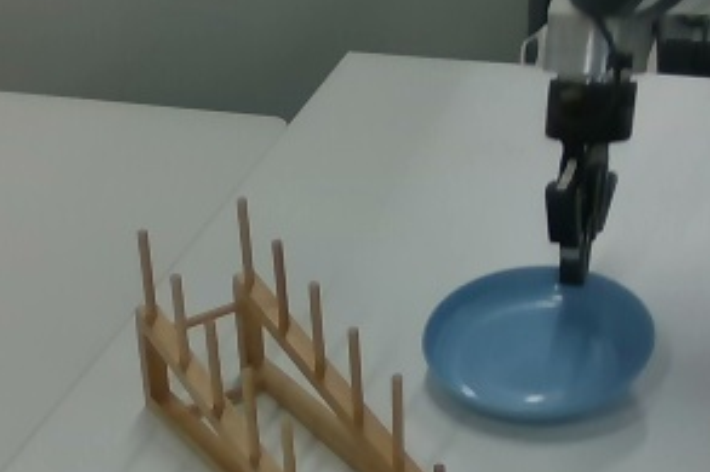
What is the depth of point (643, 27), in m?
1.246
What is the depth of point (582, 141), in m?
1.271
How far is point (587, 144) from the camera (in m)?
1.274
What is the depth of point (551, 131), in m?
1.291
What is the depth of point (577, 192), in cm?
126.3
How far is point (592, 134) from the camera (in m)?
1.267
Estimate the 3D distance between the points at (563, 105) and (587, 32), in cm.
6.4
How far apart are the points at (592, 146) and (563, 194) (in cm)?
5.4
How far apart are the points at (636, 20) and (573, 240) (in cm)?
19.3
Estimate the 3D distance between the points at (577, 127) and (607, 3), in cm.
15.3
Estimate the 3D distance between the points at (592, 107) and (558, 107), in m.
0.031
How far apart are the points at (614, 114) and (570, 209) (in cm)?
8.7
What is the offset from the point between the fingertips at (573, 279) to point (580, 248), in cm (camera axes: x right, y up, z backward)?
0.1, 2.5, 2.4
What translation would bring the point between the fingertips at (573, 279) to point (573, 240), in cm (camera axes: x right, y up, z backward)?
-0.6, 3.1, 2.8
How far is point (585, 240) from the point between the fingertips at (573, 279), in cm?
4.3
